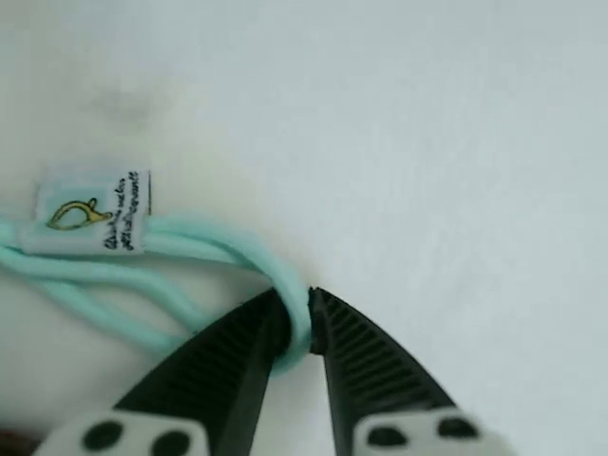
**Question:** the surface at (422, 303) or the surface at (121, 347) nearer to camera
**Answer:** surface at (121, 347)

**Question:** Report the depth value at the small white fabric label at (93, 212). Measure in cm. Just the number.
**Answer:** 13.2

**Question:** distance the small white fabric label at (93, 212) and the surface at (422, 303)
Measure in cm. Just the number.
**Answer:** 11.8

